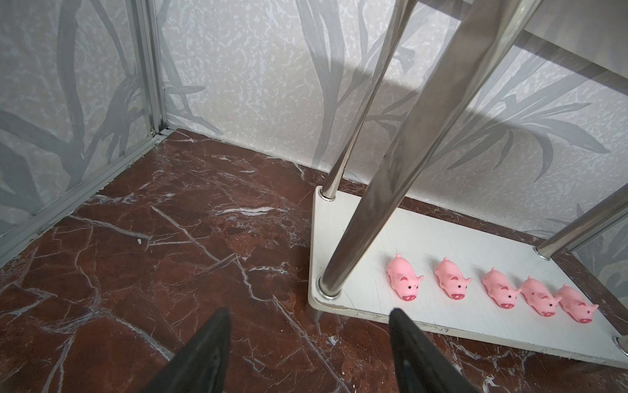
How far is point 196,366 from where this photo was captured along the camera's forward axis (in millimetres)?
68

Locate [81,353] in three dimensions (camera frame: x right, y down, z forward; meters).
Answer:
(-0.215, 0.137, 0.204)

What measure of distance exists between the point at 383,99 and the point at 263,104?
0.273 metres

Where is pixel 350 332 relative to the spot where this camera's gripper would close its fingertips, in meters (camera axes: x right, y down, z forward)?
(0.050, 0.117, 0.196)

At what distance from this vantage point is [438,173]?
589 millimetres

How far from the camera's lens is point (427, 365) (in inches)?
2.53

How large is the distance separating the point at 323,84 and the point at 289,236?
316 millimetres

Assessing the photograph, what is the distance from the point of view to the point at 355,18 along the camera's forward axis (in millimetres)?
411

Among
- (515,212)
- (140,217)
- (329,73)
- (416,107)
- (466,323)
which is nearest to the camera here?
(416,107)

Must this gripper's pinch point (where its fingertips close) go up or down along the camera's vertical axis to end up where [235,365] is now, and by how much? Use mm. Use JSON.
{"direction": "down", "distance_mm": 116}

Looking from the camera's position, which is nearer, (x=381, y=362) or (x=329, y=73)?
(x=381, y=362)

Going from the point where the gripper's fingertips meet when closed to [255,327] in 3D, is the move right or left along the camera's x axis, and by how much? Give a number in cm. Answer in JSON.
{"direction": "left", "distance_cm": 6.7}

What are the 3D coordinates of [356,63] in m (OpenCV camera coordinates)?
(0.090, -0.253, 0.453)

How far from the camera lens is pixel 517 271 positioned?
1.252ft

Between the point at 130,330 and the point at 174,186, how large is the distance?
0.217 m

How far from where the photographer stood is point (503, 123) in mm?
507

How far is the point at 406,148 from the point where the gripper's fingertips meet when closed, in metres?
0.109

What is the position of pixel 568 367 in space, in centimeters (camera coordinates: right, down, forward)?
(40.7, 25.5, 35.0)

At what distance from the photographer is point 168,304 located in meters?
0.253

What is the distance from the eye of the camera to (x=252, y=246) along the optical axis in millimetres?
341

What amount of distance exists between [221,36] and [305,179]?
1.034 feet

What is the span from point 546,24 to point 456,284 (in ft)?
1.497

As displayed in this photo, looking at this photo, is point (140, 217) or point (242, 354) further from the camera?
point (140, 217)

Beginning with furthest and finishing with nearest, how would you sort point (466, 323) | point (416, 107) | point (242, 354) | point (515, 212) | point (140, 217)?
point (515, 212)
point (140, 217)
point (466, 323)
point (242, 354)
point (416, 107)

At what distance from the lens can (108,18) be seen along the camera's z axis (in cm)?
36.7

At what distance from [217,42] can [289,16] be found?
0.154 m

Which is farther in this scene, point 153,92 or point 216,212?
point 153,92
